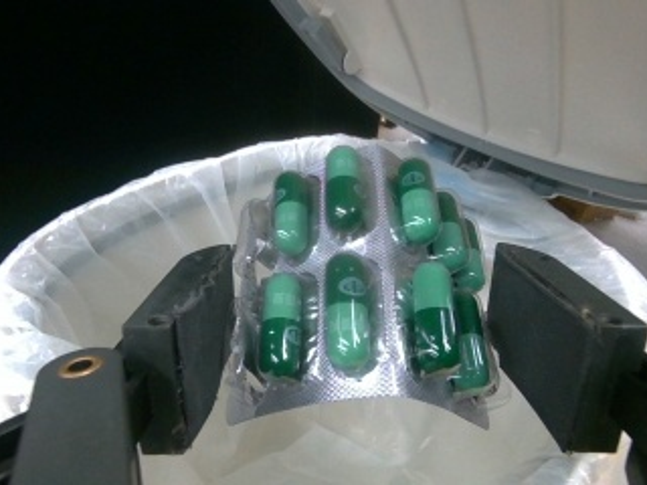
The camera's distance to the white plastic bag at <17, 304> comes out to 0.14 m.
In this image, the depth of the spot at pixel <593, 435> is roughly 0.07 m.
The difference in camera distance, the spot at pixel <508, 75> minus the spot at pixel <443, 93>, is -0.04 m.
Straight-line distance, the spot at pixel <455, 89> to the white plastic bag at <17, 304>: 0.18 m.
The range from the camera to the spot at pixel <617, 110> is 0.13 m.
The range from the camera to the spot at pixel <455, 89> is 0.19 m.
